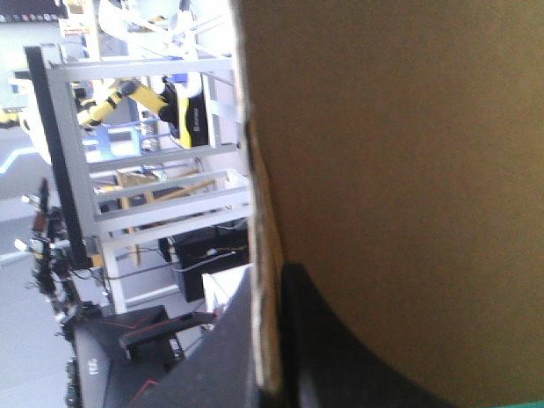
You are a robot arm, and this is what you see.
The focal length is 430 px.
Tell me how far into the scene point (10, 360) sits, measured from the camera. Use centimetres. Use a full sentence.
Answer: The depth of point (10, 360) is 342.3 centimetres.
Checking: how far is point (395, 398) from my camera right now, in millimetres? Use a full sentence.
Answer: The distance between the lens and point (395, 398) is 61 millimetres.
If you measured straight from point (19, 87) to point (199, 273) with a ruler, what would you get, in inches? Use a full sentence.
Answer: The direct distance between point (19, 87) and point (199, 273) works out to 60.2 inches.
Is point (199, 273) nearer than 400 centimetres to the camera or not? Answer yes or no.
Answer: yes
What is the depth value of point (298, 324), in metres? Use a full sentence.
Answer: Point (298, 324) has a depth from the camera of 0.087 metres.
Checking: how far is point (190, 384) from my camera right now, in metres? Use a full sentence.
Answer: Relative to the camera, point (190, 384) sits at a depth of 0.068 metres.
